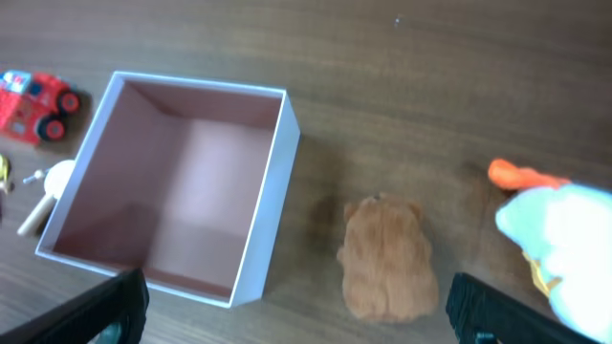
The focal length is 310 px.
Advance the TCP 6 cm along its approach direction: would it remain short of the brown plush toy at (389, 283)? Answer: Yep
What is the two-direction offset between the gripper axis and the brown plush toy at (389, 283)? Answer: To center the brown plush toy at (389, 283) on the tool axis, the gripper moves 6.7 cm to the right and 11.1 cm down.
